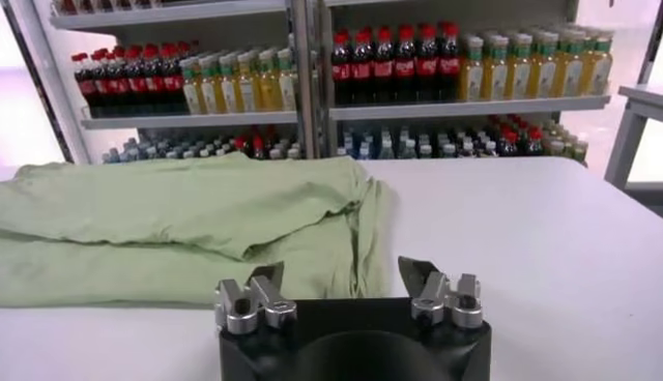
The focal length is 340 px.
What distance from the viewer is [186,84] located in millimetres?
1212

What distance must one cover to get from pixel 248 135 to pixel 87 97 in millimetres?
621

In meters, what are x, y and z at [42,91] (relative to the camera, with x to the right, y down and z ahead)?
(-1.033, -0.363, 1.204)

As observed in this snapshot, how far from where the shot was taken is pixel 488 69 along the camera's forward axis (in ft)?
3.53

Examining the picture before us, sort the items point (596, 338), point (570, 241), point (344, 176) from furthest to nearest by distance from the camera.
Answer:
point (344, 176)
point (570, 241)
point (596, 338)

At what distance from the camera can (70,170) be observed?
558mm

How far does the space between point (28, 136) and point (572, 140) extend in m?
2.91

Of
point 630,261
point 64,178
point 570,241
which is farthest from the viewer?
point 64,178

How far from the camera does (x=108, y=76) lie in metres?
1.24

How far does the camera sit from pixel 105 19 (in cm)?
115.6

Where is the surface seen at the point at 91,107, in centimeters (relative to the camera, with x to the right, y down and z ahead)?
(-94.2, -33.7, 131.7)

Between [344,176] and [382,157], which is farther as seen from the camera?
[382,157]

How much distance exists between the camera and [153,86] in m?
1.23

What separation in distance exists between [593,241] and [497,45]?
36.86 inches

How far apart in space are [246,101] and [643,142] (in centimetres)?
192.7

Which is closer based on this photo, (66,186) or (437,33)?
(66,186)

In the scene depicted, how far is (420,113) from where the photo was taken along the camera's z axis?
113.3cm

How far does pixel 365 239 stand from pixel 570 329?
0.519 ft

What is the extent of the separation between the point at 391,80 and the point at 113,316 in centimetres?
106.0

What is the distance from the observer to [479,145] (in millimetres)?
1196

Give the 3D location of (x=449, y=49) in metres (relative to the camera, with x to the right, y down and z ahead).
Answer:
(0.356, -0.455, 1.072)

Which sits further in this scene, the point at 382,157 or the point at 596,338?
the point at 382,157

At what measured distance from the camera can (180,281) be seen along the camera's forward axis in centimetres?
28.8
